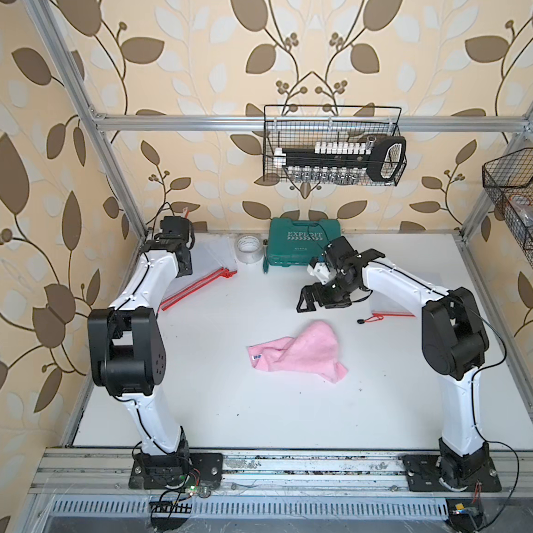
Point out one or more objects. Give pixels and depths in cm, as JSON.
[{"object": "clear tape roll", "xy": [249, 249], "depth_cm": 116.8}, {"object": "black socket holder rail", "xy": [326, 162], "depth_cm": 86.0}]
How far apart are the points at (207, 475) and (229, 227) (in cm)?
79.1
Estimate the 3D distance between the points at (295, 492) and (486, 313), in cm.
74.0
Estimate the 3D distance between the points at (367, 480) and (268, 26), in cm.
103.8
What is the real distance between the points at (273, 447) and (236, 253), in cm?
59.5
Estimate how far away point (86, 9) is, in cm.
75.3
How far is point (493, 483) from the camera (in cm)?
74.0
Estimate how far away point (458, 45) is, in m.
0.80
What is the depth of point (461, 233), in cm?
124.7
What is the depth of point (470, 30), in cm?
77.5
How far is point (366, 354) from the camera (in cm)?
93.7
